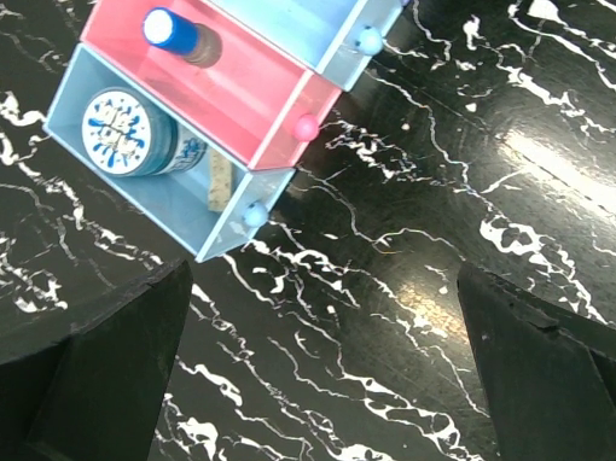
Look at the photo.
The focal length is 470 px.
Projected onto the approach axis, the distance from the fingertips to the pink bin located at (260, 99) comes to 23 cm.
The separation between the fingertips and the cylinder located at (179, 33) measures 25 cm.
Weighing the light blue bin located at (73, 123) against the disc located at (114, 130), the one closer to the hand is the disc.
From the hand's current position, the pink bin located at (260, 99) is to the left.
